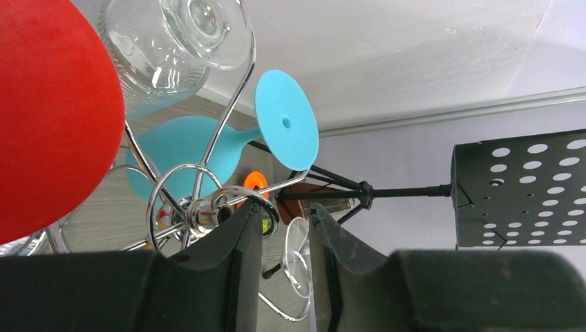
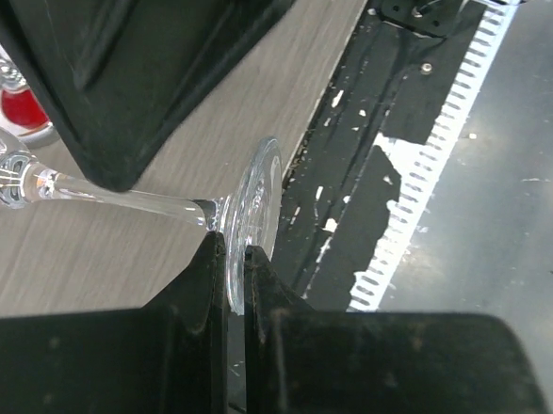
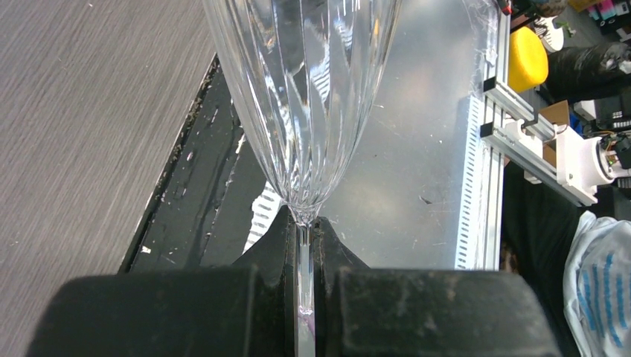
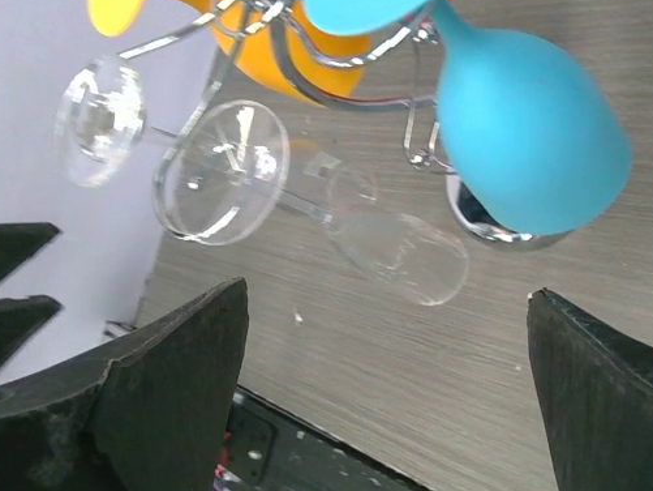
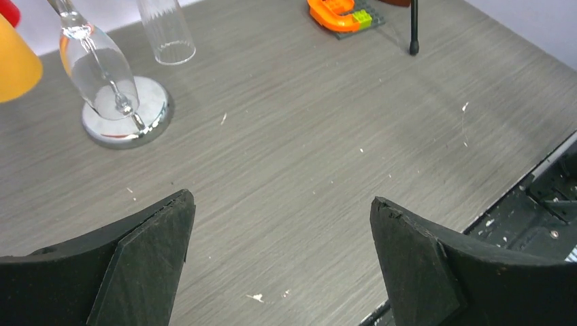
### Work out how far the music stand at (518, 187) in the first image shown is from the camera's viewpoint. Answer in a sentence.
The distance between the lens and the music stand at (518, 187) in the first image shown is 498 millimetres.

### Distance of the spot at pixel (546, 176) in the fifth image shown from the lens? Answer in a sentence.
The spot at pixel (546, 176) in the fifth image shown lies at roughly 472 millimetres from the camera.

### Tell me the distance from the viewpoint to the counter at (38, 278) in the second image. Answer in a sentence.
By my estimate, the counter at (38, 278) in the second image is 421 millimetres from the camera.

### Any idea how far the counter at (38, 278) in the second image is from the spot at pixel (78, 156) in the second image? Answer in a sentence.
distance from the counter at (38, 278) in the second image to the spot at pixel (78, 156) in the second image is roughly 393 millimetres

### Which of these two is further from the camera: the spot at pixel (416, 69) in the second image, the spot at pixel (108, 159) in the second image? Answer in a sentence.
Comparing the spot at pixel (416, 69) in the second image with the spot at pixel (108, 159) in the second image, the object at greater depth is the spot at pixel (416, 69) in the second image.

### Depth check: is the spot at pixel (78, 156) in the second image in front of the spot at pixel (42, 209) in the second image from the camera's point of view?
yes

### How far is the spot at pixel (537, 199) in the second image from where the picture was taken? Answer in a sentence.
The spot at pixel (537, 199) in the second image sits 393 millimetres from the camera.

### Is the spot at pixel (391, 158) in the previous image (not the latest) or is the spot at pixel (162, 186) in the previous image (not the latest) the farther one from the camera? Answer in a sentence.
Depth comparison of the spot at pixel (391, 158) in the previous image (not the latest) and the spot at pixel (162, 186) in the previous image (not the latest): the farther is the spot at pixel (391, 158) in the previous image (not the latest).

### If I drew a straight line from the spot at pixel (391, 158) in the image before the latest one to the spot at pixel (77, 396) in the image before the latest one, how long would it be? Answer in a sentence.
A straight line from the spot at pixel (391, 158) in the image before the latest one to the spot at pixel (77, 396) in the image before the latest one would be 554 millimetres long.

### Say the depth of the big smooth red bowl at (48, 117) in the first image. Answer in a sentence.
Along the camera's viewing axis, the big smooth red bowl at (48, 117) in the first image is 79 millimetres out.

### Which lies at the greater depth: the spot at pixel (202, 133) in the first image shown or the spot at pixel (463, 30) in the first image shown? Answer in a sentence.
Of the spot at pixel (202, 133) in the first image shown and the spot at pixel (463, 30) in the first image shown, the one farther from the camera is the spot at pixel (463, 30) in the first image shown.

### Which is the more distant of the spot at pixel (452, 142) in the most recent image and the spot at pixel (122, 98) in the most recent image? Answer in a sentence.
In terms of distance to the camera, between the spot at pixel (452, 142) in the most recent image and the spot at pixel (122, 98) in the most recent image the larger belongs to the spot at pixel (452, 142) in the most recent image.

